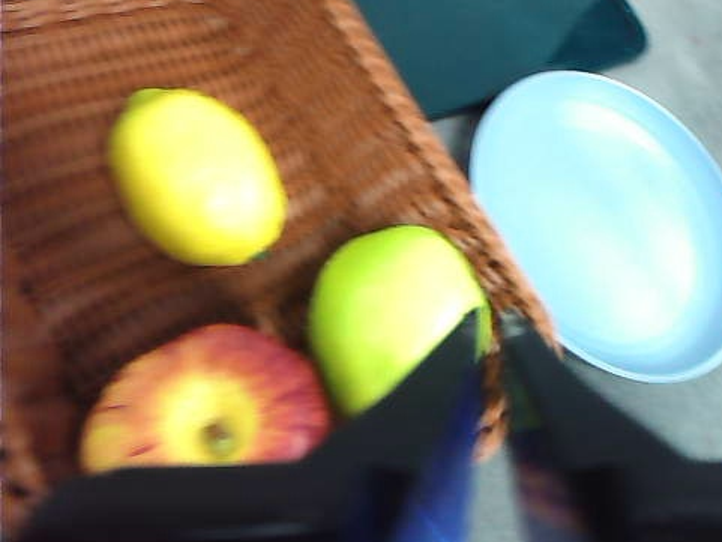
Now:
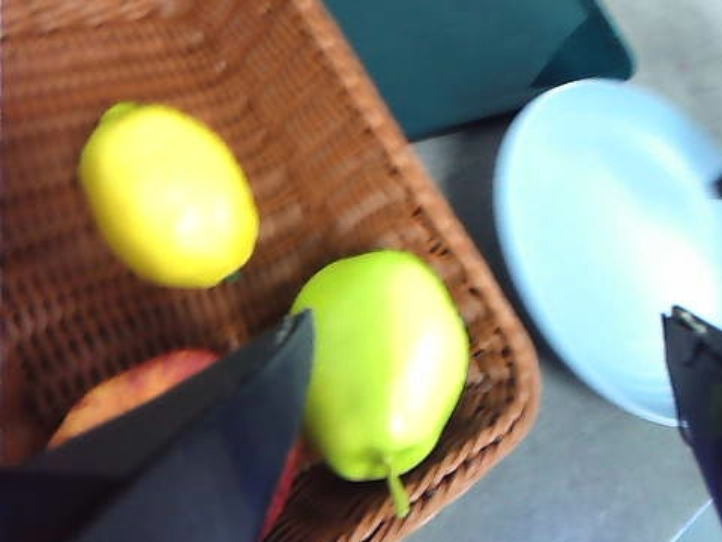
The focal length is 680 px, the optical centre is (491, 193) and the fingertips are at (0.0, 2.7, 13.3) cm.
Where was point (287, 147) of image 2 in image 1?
[309, 128]
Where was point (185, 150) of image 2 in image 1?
[213, 132]
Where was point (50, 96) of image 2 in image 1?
[76, 84]
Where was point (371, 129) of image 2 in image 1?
[391, 108]
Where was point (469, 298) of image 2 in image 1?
[489, 270]
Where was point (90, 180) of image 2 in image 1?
[120, 164]
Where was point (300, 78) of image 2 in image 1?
[321, 59]
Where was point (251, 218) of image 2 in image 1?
[278, 196]
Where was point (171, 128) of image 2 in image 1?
[199, 110]
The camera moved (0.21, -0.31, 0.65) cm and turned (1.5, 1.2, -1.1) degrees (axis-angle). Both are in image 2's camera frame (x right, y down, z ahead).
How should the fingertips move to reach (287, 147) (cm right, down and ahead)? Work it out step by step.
In image 1: (309, 128)
Lens distortion: small
Without the rotation = (309, 128) rotated by (-1.5, -1.2, 1.1) degrees = (295, 142)
Shift in x = 295 - 287 = 8 px, too small to triangulate
Depth ~ 33.3 cm
Right of the camera = (x - centre x) * depth / focal length = (287 - 491) * 33.3 / 680 = -10.0 cm
Down from the camera = (y - centre y) * depth / focal length = (147 - 193) * 33.3 / 680 = -2.3 cm
From the fingertips = (right, down, depth) - fingertips = (-10.0, -2.3, 33.3) - (0.0, 2.7, 13.3) = (-10.0, -5.0, 20.0) cm
Between the fingers? no
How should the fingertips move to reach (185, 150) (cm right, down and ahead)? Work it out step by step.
In image 1: (213, 132)
Lens distortion: small
Without the rotation = (213, 132) rotated by (-1.5, -1.2, 1.1) degrees = (198, 144)
Shift in x = 198 - 185 = 13 px
Pixels from centre = 198 - 491 = -293 px
Depth = (focal length * move right - pixels from centre * move ahead) / shift = (680 * 0.21 - (-293) * 0.65) / 13 = (142.8 - (-190.45)) / 13 = 333.25 / 13 = 25.6 cm
Right of the camera = (x - centre x) * depth / focal length = (185 - 491) * 25.6 / 680 = -11.5 cm
Down from the camera = (y - centre y) * depth / focal length = (150 - 193) * 25.6 / 680 = -1.6 cm
From the fingertips = (right, down, depth) - fingertips = (-11.5, -1.6, 25.6) - (0.0, 2.7, 13.3) = (-11.5, -4.3, 12.3) cm
Between the fingers? no
